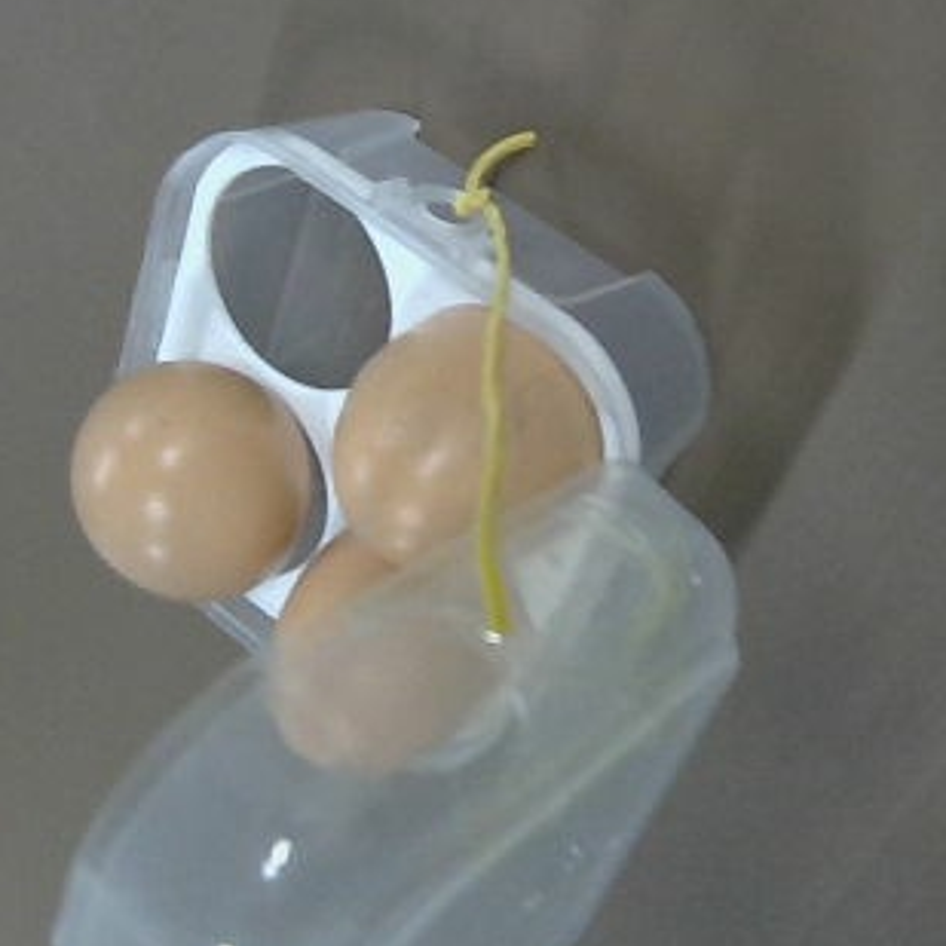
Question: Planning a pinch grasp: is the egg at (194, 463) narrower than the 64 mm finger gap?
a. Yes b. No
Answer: a. Yes

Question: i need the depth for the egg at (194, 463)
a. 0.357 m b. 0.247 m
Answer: b. 0.247 m

